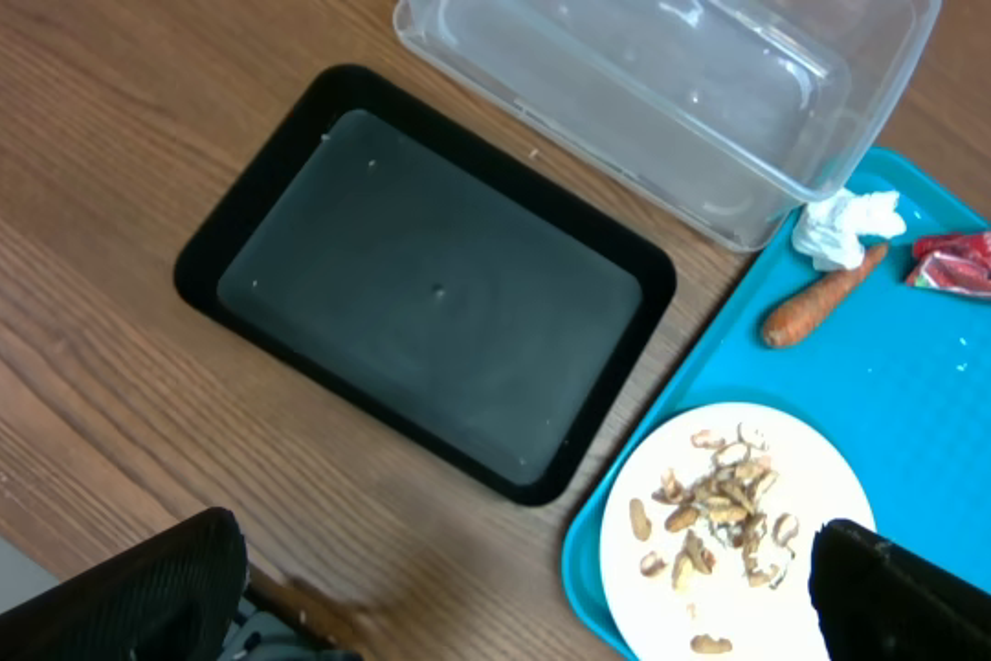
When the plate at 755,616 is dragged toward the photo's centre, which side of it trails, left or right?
Right.

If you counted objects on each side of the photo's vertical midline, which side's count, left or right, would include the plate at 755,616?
Right.

